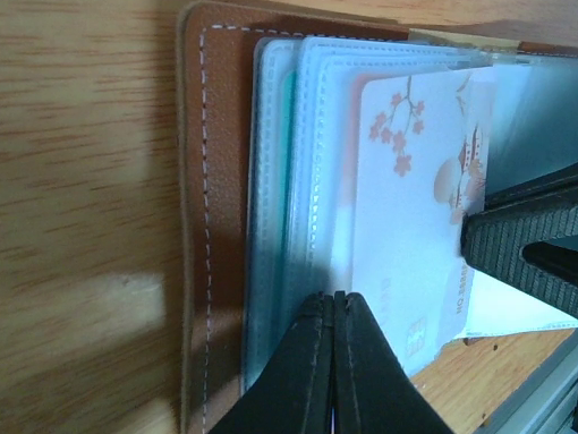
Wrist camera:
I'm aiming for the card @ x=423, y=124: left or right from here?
right
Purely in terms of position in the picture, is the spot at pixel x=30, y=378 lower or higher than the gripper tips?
lower
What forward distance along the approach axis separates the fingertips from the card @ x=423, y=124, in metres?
0.026 metres
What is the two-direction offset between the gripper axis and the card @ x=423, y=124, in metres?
right: 0.021 metres and up: 0.035 metres
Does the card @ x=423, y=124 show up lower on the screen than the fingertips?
no
